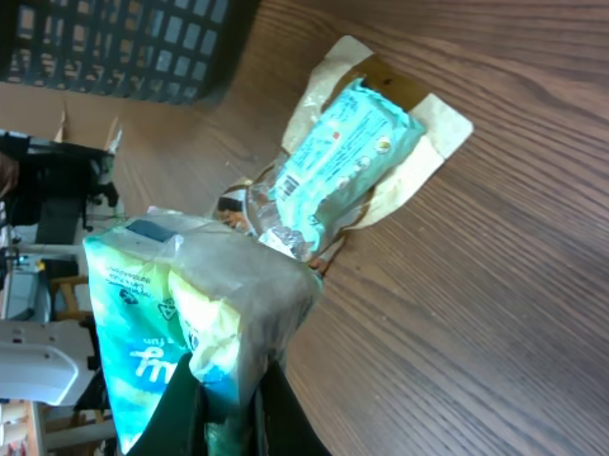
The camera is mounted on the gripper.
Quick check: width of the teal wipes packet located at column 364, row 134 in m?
around 0.064 meters
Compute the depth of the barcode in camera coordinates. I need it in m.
around 0.333 meters
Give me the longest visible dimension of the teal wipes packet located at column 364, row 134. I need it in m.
around 0.124 meters
